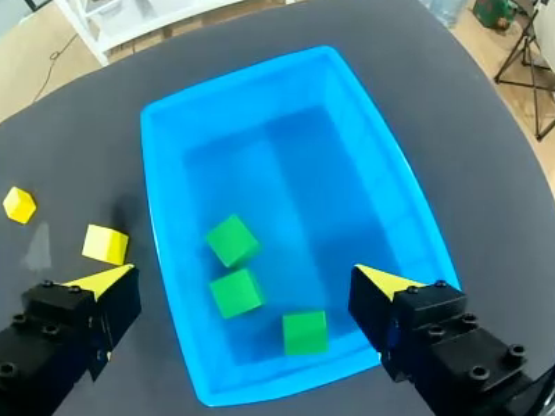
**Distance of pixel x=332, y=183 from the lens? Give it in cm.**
About 25.0 cm.

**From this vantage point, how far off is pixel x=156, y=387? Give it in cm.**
Approximately 21.4 cm.

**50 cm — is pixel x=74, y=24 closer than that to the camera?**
no

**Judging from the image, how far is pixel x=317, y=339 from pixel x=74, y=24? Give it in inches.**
Around 65.5 in.

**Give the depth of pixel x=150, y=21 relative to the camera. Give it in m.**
I'd estimate 1.174 m.

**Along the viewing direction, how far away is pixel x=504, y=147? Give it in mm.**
Its depth is about 248 mm.

